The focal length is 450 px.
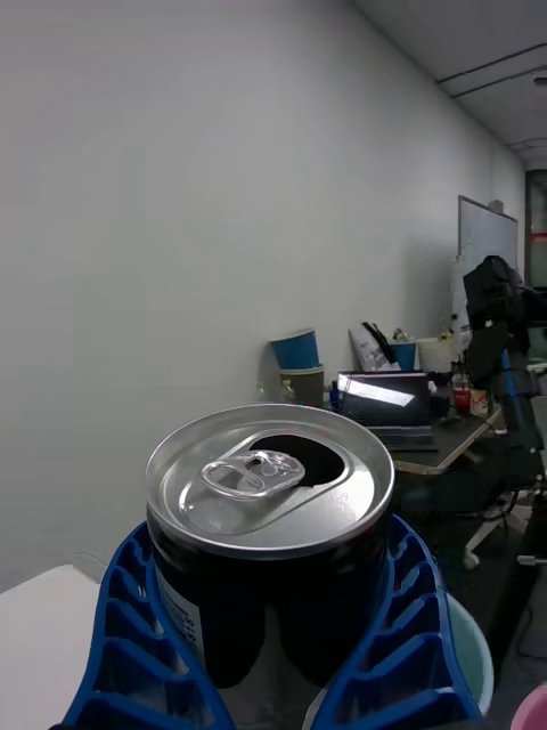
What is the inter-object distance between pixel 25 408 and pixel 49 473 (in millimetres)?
200

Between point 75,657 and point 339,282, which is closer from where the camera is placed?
point 75,657

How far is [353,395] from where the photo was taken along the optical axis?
6.008 ft

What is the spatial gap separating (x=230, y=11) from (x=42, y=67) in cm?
86.1

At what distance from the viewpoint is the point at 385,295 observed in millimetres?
2738

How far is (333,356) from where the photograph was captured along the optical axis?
2328mm

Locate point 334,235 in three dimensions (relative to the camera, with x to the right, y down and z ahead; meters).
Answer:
(0.333, -0.675, 2.275)

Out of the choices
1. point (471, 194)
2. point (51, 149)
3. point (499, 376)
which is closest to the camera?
point (499, 376)

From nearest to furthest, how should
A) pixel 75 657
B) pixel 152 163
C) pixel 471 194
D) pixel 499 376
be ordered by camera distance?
pixel 499 376 → pixel 75 657 → pixel 152 163 → pixel 471 194

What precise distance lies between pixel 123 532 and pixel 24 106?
1.246 meters

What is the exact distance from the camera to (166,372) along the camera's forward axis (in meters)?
1.530

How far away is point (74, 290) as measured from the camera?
126.8 centimetres

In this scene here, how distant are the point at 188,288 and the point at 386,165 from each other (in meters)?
1.743

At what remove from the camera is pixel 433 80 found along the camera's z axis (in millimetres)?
3168

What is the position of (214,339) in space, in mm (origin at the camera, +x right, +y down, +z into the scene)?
(-203, -110, 1690)

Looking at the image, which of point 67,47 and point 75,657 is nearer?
point 75,657

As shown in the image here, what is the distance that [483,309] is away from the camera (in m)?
0.518

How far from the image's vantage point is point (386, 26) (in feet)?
8.521

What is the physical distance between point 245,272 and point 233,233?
158 mm

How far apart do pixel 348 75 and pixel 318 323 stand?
1310 millimetres

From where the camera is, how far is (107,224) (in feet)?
4.382

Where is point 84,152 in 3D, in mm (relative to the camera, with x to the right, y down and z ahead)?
(-526, -619, 1269)

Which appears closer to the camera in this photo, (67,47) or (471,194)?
(67,47)
